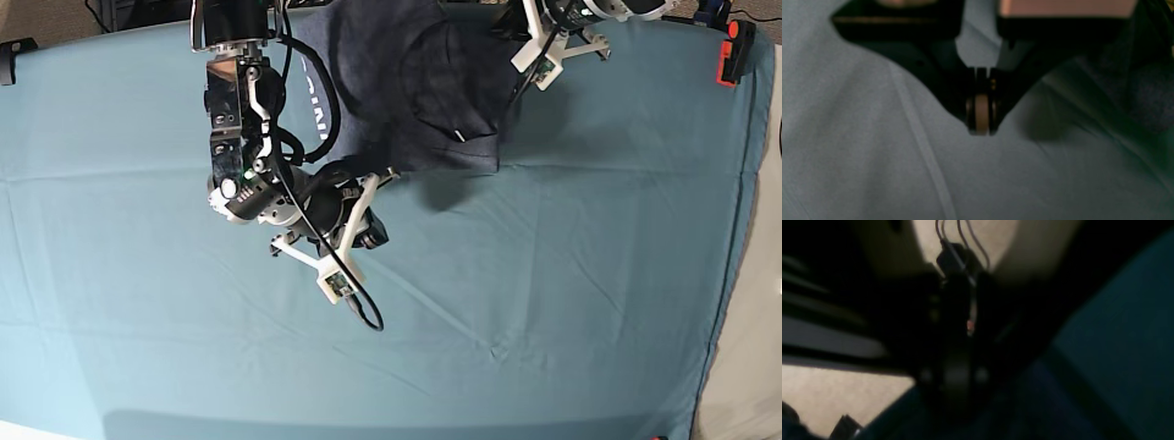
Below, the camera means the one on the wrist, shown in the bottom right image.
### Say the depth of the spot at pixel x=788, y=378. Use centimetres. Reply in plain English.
From the lens, the spot at pixel x=788, y=378 is about 101 centimetres away.

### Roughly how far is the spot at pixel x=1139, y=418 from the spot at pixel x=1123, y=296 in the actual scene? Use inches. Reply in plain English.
A string stretched from the spot at pixel x=1139, y=418 to the spot at pixel x=1123, y=296 would measure 2 inches.

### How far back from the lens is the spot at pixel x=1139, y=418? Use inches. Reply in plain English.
Looking through the camera, the spot at pixel x=1139, y=418 is about 5 inches away.

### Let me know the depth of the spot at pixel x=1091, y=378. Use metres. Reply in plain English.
Relative to the camera, the spot at pixel x=1091, y=378 sits at a depth of 0.13 metres.

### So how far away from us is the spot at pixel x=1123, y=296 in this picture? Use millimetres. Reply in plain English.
The camera is separated from the spot at pixel x=1123, y=296 by 132 millimetres.

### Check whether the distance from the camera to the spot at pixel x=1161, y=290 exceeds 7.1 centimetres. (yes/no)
yes

